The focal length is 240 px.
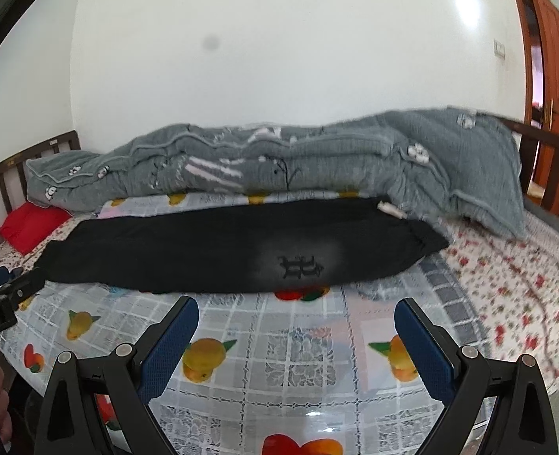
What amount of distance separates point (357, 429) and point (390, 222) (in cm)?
35.0

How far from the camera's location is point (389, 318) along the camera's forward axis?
0.28 metres

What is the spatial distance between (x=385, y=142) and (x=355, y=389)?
0.56 metres

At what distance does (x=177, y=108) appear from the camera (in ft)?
2.80

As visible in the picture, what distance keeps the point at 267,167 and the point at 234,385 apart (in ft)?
1.66

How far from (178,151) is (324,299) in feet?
2.03

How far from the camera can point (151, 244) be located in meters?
0.43

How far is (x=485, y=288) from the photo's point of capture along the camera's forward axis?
0.28 metres

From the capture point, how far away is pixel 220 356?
25.5 cm

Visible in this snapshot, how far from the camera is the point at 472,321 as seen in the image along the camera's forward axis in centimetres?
23.7

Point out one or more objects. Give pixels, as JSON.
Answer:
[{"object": "brown door", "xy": [552, 80]}, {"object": "bed", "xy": [529, 278]}]

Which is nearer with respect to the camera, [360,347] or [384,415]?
[384,415]

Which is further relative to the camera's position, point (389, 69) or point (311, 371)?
point (389, 69)

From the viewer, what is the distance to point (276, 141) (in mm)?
618

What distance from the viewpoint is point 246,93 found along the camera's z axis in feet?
2.65

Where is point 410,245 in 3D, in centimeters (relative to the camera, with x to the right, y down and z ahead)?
(21.9, 3.0, 36.5)

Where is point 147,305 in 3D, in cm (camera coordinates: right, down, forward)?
(-21.0, 12.1, 32.8)

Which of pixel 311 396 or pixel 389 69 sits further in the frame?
pixel 389 69
